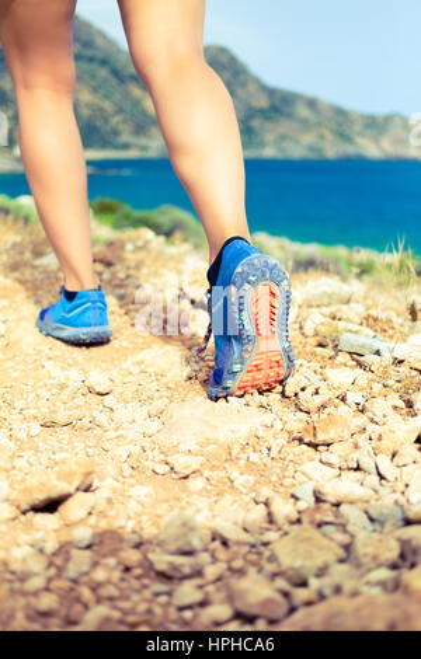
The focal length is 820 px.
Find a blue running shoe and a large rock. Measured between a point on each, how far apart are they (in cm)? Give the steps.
Blue running shoe: pixel (249, 323), depth ≈ 104.3 cm
Large rock: pixel (305, 553), depth ≈ 80.8 cm
Gap in the image plane ≈ 23.3 cm
Depth gap = 104.3 - 80.8 = 23.5 cm
Distance = √(gap in the image plane² + depth gap²) = √(23.3² + 23.5²) = 33.1 cm
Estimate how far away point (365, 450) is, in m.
0.953
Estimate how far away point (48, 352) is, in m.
1.296
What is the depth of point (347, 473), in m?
0.927
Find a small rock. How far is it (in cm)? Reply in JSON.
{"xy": [54, 485], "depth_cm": 88.6}
